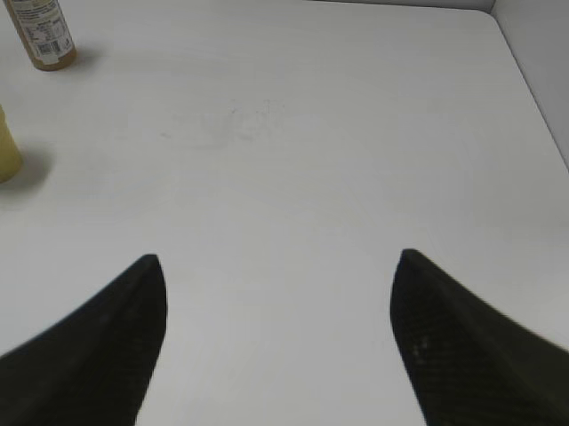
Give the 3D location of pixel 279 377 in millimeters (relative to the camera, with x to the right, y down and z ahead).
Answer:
(-5, 127, 308)

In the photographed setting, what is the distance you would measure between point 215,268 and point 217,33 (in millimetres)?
343

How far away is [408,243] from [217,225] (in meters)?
0.167

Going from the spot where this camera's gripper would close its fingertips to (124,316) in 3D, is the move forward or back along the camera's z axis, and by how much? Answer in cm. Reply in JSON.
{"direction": "back", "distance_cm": 3.0}

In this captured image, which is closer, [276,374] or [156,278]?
[156,278]

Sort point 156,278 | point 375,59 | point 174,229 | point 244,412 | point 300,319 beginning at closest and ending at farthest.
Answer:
point 156,278 → point 244,412 → point 300,319 → point 174,229 → point 375,59

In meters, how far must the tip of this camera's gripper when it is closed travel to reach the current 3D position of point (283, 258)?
0.245

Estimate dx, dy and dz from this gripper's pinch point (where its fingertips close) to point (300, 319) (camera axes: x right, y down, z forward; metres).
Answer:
(0.012, 0.069, 0.212)

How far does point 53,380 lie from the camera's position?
0.214 feet

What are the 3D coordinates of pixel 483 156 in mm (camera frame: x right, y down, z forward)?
(200, -41, 446)

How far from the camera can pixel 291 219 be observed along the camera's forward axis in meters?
0.390

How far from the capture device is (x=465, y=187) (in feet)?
1.378

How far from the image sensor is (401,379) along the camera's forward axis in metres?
0.310

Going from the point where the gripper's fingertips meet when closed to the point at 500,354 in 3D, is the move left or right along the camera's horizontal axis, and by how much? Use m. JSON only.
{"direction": "right", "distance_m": 0.037}

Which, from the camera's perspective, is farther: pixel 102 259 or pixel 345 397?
pixel 102 259

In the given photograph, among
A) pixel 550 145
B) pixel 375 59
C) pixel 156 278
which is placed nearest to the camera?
pixel 156 278

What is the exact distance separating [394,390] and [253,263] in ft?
0.464

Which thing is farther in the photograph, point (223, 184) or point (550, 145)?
point (550, 145)

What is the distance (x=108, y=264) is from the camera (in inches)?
14.01

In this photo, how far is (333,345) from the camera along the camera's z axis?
323mm

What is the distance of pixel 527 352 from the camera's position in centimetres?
7.4

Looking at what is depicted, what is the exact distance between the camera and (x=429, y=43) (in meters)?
0.569

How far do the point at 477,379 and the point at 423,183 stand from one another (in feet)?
1.185

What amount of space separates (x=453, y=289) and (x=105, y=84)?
19.17 inches

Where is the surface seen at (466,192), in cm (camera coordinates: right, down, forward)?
(17.1, -0.4, 41.6)

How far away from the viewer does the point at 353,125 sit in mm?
468

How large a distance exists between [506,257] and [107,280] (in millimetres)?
330
